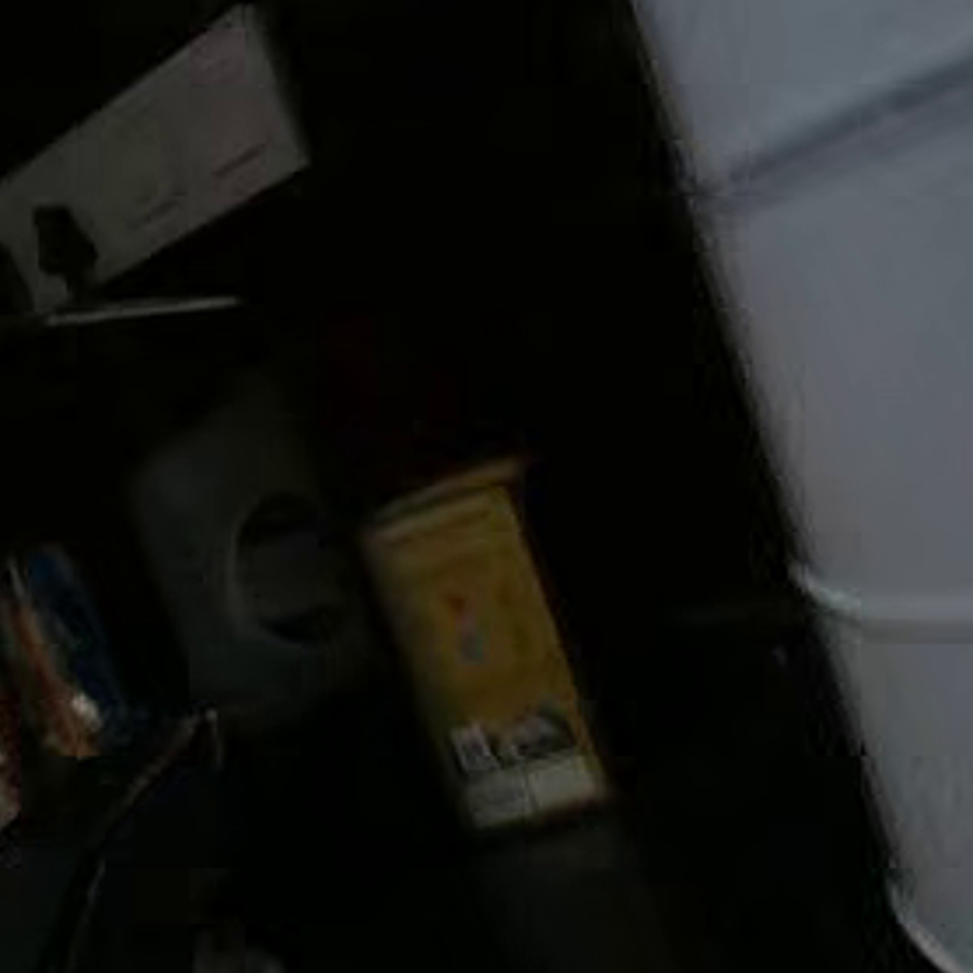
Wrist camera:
Quick check: width of the yellow box at x=488, y=656 in millimeters? Roughly is fine. Return JSON.

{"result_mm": 68}

What's the range from the camera to the yellow box at x=488, y=656 in millimeters? Roughly is fine. Return JSON.

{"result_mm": 604}

Estimate the physical length of the yellow box at x=488, y=656 from the picture. Give it in millimeters. Roughly is fine. Return JSON.

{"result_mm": 150}

